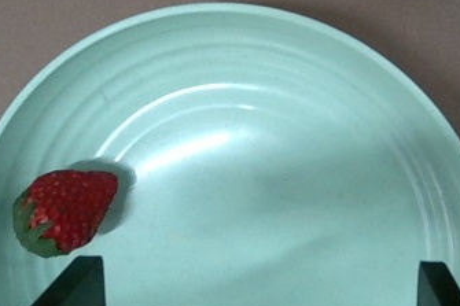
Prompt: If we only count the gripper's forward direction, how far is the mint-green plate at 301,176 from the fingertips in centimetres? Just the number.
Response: 4.8

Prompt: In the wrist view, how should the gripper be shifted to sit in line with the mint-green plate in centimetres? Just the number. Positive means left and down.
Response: (-1.3, -2.4)

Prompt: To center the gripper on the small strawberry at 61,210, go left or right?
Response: left

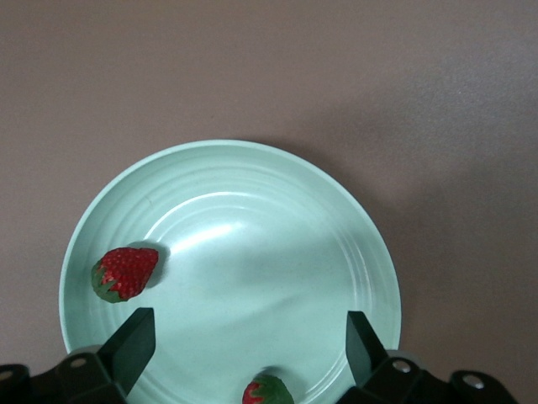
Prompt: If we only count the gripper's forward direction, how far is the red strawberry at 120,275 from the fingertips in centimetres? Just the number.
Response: 2.2

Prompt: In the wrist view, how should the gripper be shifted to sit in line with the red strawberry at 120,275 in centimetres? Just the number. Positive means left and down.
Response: (+7.6, -2.0)

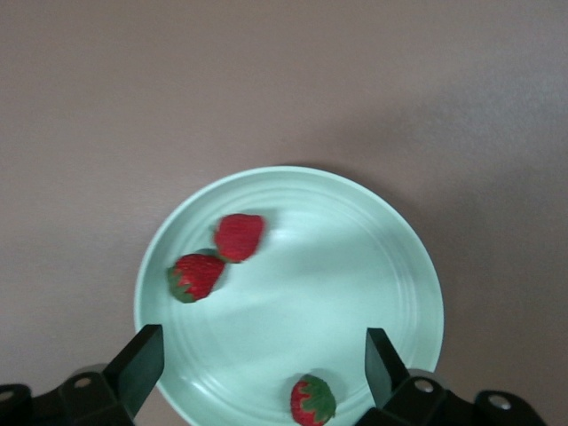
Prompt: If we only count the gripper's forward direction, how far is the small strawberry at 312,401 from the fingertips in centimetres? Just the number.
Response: 5.5

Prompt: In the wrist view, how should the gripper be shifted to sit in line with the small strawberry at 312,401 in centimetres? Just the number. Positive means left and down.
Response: (-2.7, +6.5)

